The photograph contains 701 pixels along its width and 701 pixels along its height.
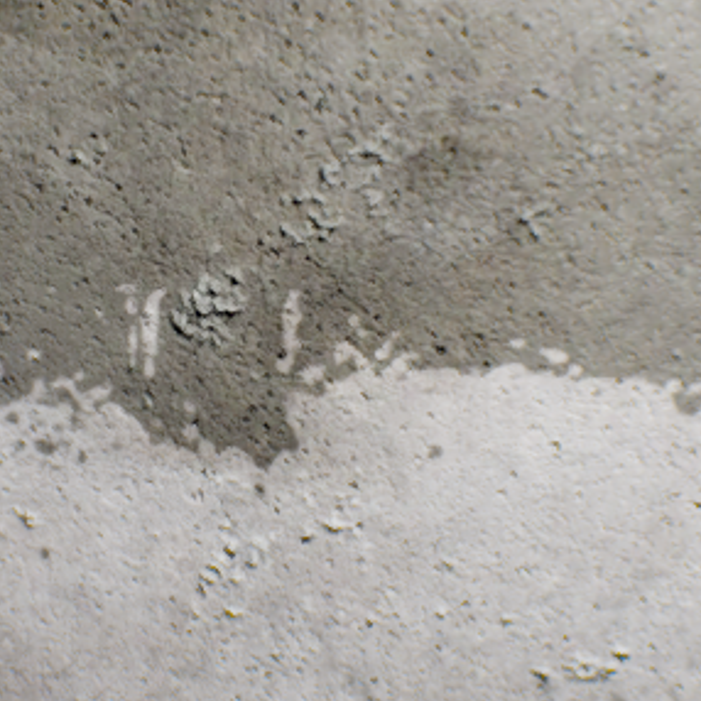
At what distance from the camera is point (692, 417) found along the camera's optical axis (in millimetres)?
942

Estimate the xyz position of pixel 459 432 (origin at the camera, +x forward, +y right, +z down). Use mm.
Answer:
(951, 115, 89)

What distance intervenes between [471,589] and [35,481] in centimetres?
55

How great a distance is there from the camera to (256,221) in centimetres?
88

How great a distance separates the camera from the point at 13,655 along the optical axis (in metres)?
1.04

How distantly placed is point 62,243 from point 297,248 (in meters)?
0.28

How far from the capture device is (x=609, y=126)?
2.80 ft

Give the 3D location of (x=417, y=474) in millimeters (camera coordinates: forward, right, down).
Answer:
(965, 69, 140)

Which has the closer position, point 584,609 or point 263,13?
point 263,13

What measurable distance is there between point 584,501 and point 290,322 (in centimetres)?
39

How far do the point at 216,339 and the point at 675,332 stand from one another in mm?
500

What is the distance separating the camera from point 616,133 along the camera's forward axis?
0.85 m

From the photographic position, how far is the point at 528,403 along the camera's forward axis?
0.94 m

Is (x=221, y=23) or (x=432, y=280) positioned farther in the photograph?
(x=432, y=280)

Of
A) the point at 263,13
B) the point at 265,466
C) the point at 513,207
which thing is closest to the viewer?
the point at 263,13

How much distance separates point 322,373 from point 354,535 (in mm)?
205

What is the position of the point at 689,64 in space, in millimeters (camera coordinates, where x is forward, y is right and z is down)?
(835, 331, -292)

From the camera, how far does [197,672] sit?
1040mm

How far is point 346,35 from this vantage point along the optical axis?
824mm

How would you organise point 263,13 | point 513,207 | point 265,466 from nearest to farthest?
point 263,13 < point 513,207 < point 265,466

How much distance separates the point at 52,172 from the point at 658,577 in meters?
0.84

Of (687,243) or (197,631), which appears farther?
(197,631)

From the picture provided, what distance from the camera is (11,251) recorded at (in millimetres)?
894
